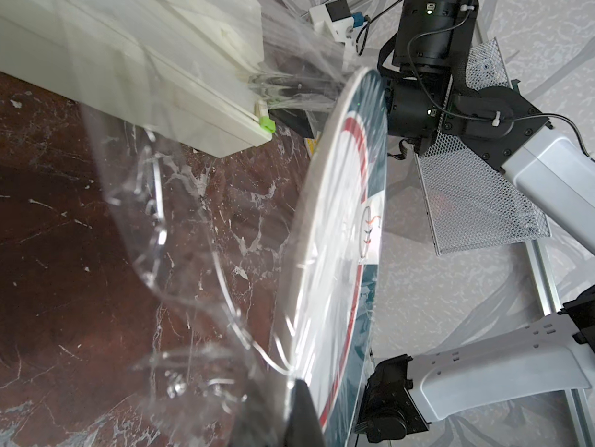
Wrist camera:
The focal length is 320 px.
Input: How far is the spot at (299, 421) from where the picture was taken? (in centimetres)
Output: 7.6 cm.
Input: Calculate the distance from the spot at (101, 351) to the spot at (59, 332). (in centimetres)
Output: 3.3 cm.
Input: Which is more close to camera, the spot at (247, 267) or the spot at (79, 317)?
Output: The spot at (79, 317).
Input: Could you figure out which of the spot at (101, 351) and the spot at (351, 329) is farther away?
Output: The spot at (101, 351).
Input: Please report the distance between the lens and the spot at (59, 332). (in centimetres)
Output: 20.4 cm.
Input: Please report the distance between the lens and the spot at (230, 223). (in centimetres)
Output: 39.6 cm.
